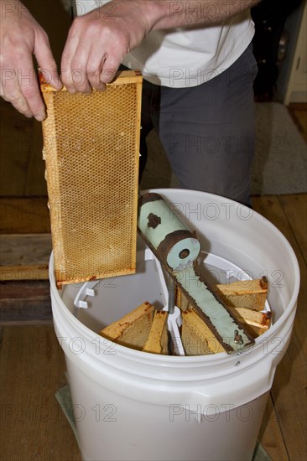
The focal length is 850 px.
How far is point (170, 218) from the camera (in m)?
1.97
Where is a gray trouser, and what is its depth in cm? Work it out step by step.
Location: (207, 129)
Edges: (202, 84), (214, 193)
Size in the image = √((214 − 202)² + (193 − 84)²) = 110 px
True size ≈ 30.0 cm
Distance = focal length × true size / size in the image = 850 × 30.0 / 110 = 231.8 cm
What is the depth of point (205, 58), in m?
2.18
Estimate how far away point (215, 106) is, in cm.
228.9
